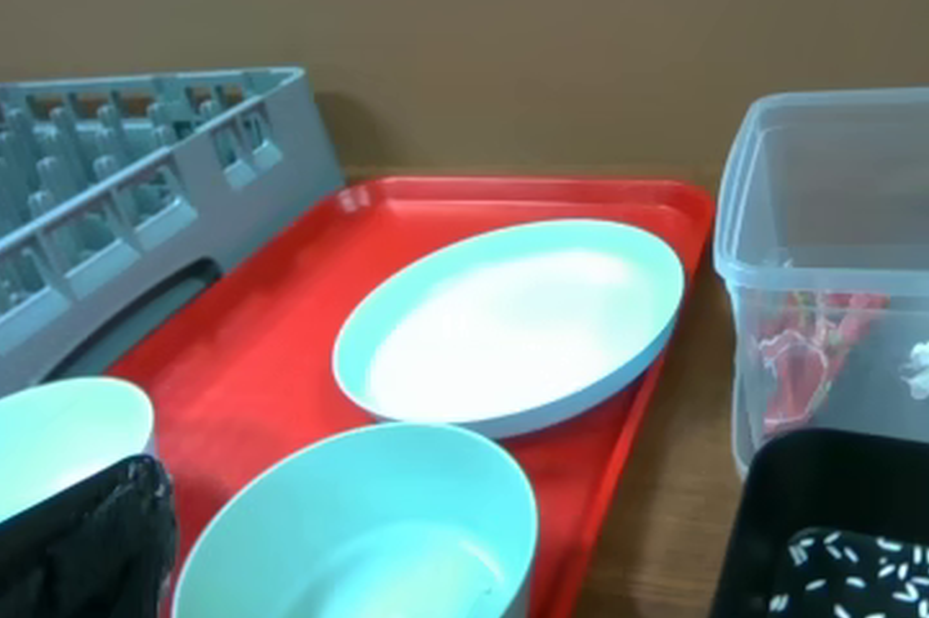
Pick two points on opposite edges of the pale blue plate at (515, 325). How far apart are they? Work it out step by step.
Real span ≈ 18.7 cm
Opposite edges: (342, 388), (683, 274)
Span in pixels = √((683 − 342)² + (388 − 274)²) = 360 px
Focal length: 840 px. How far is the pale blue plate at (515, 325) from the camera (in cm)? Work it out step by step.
Depth = focal length × real span / span in pixels = 840 × 18.7 / 360 = 43.6 cm
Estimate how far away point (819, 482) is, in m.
0.305
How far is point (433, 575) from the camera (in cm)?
31.0
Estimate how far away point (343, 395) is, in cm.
43.0
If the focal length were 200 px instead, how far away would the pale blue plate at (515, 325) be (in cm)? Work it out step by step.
Depth = focal length × real span / span in pixels = 200 × 18.7 / 360 = 10.4 cm
